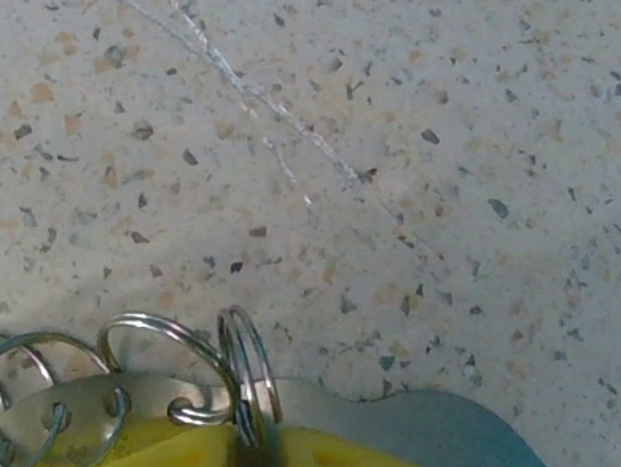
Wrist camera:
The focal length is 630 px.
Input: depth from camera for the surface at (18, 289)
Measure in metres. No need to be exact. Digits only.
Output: 0.09
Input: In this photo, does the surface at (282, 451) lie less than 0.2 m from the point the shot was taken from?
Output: yes
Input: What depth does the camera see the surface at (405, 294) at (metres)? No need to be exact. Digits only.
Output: 0.11
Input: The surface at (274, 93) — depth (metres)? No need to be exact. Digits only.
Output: 0.11
